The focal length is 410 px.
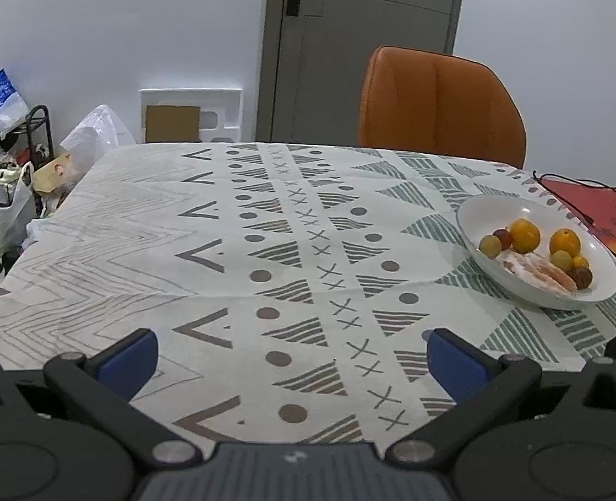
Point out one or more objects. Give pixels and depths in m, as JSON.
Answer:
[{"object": "orange chair", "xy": [442, 106], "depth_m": 0.908}, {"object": "white plate", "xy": [475, 211], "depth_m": 0.445}]

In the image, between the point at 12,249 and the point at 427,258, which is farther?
the point at 12,249

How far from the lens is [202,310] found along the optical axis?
1.012ft

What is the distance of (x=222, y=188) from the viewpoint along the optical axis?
1.554 ft

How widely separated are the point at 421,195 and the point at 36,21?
1.789 meters

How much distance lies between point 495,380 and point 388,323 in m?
0.240

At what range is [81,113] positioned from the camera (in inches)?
61.86

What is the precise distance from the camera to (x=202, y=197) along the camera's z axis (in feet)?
1.491

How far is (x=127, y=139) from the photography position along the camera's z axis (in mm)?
1543

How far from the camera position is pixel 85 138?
1.432m

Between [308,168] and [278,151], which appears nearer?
[308,168]

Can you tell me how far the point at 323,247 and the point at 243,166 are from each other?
20.7 centimetres

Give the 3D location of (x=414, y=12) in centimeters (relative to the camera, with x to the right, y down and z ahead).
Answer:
(48.5, -105.6, 156.8)

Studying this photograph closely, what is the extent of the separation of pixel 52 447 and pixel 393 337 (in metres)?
0.280

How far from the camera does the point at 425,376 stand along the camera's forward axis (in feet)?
0.911

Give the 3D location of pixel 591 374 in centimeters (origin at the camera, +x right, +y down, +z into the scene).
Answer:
(6.9, 3.1, 7.9)

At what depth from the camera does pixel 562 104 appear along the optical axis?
107.1cm
